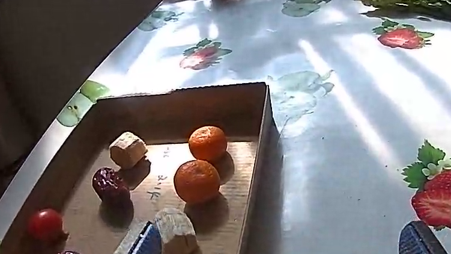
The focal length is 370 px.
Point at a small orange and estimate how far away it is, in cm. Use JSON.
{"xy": [197, 182], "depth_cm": 26.8}
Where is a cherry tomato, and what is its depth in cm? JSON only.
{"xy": [43, 228], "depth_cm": 25.7}
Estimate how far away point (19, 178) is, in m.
0.310
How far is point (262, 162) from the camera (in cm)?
29.5
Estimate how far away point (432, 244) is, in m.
0.096
